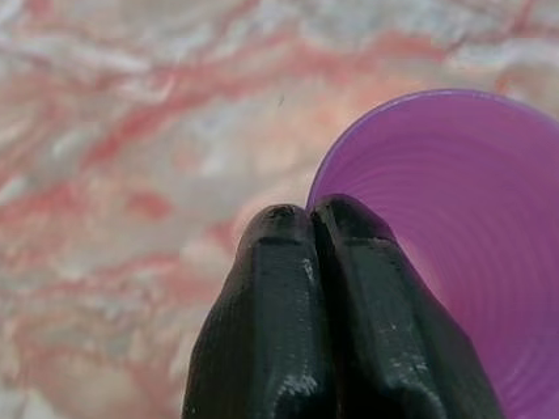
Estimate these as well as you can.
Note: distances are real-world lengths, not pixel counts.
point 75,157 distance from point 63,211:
0.045 m
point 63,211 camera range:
0.293 m
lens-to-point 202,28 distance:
0.445 m
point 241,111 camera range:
0.365 m
